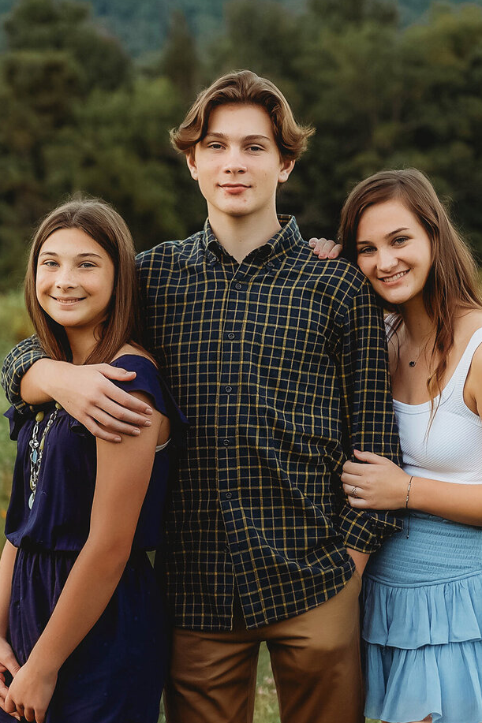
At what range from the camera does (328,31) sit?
29467mm

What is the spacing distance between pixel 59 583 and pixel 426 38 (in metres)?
29.2

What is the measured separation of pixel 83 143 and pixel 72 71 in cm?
316

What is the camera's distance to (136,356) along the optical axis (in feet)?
6.94

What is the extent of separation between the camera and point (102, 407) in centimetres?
200

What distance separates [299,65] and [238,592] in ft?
92.0

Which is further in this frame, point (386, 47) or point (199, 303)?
point (386, 47)

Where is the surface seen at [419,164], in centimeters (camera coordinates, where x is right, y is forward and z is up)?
(475, 2711, 524)

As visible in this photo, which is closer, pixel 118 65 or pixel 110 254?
pixel 110 254

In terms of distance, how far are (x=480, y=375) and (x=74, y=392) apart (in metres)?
0.84

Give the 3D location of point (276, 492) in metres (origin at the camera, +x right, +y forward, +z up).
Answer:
(0.08, 2.20, -0.29)

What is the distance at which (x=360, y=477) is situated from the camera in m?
2.17

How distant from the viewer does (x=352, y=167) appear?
86.6 ft

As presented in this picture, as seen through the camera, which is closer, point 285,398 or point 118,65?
point 285,398

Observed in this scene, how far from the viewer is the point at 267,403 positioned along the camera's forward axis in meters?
2.21

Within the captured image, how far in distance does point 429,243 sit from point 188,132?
60cm

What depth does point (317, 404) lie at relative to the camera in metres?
2.25

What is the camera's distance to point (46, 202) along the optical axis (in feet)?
87.2

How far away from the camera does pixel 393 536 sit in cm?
225

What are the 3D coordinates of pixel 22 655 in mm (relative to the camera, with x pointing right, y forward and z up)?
(-462, 2137, -623)

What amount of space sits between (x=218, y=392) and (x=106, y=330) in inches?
10.9
